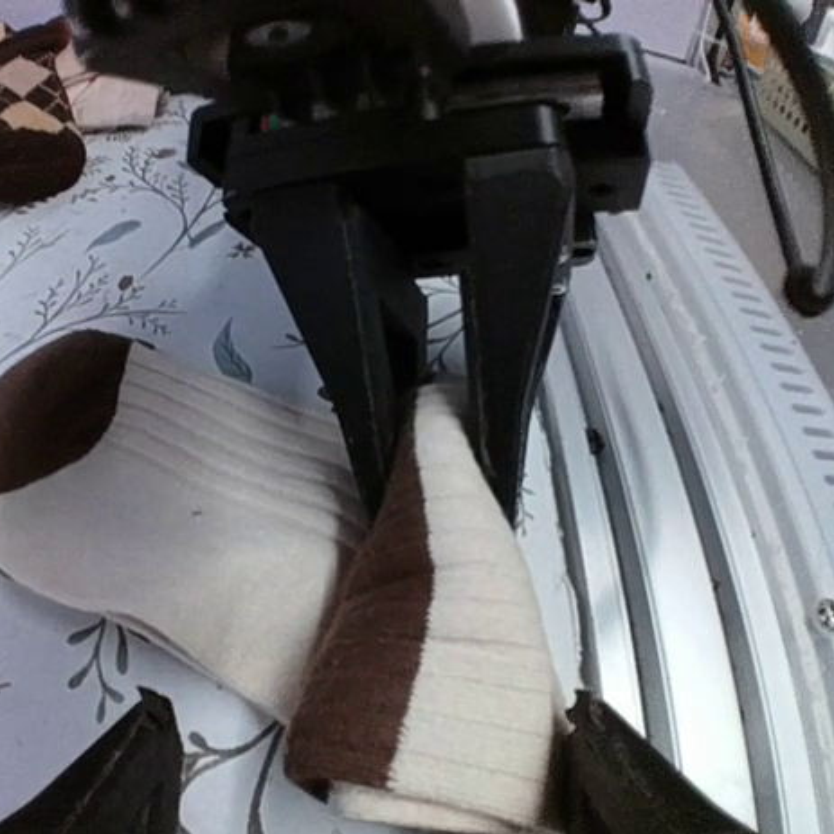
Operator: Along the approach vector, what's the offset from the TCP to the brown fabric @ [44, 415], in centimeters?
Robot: 6.8 centimeters
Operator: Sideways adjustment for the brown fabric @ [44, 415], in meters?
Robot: Left 0.085 meters
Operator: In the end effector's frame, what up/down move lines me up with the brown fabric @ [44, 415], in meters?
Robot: Up 0.027 meters
